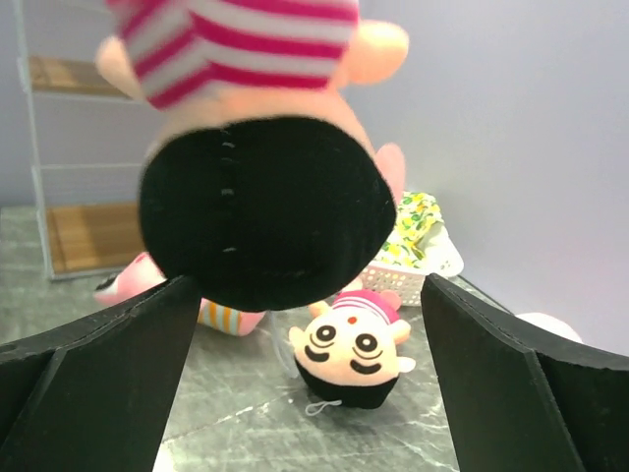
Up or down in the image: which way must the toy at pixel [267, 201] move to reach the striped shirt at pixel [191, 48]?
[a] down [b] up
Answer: b
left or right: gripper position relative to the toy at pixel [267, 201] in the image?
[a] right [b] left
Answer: a
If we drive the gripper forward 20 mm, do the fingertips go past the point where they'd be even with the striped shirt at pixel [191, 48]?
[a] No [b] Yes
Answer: a
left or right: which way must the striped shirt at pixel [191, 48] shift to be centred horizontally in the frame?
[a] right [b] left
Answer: a
